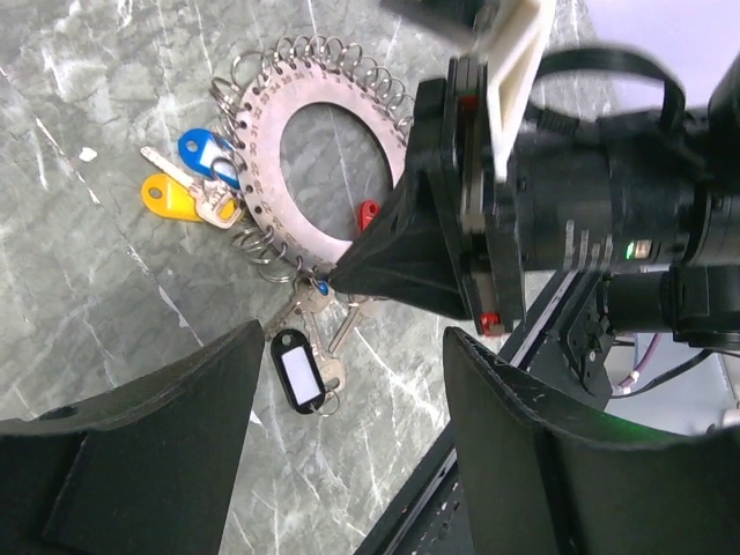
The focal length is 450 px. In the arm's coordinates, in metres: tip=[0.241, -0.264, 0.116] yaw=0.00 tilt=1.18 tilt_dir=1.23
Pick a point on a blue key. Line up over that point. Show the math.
Blue key: pixel (199, 149)
Spot straight below the gripper: (227, 342)
Error right in the picture ≈ -0.024 m
Error up in the picture ≈ 0.094 m
Picture right, in the arm's axes = (cos(yaw), sin(yaw)) = (cos(0.00), sin(0.00)) = (1.000, 0.000)
Picture up, in the arm's axes = (-sin(yaw), cos(yaw)) = (0.000, 1.000)
Move = error right × picture right + error up × picture up = -0.024 × (1.000, 0.000) + 0.094 × (0.000, 1.000) = (-0.024, 0.094) m
Goal = tip + move = (0.241, -0.264) + (-0.024, 0.094) = (0.217, -0.170) m
Distance to move = √((-0.024)² + 0.094²) = 0.097 m
Lined up already (within 0.02 m)? 0.097 ≥ 0.02, so no
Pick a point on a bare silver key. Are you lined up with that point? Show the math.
Bare silver key: pixel (365, 309)
Spot straight below the gripper: (227, 342)
Error right in the picture ≈ 0.089 m
Error up in the picture ≈ 0.024 m
Picture right, in the arm's axes = (cos(yaw), sin(yaw)) = (cos(0.00), sin(0.00)) = (1.000, 0.000)
Picture up, in the arm's axes = (-sin(yaw), cos(yaw)) = (0.000, 1.000)
Move = error right × picture right + error up × picture up = 0.089 × (1.000, 0.000) + 0.024 × (0.000, 1.000) = (0.089, 0.024) m
Goal = tip + move = (0.241, -0.264) + (0.089, 0.024) = (0.330, -0.240) m
Distance to move = √(0.089² + 0.024²) = 0.092 m
Lined up (within 0.02 m)? 0.092 ≥ 0.02, so no
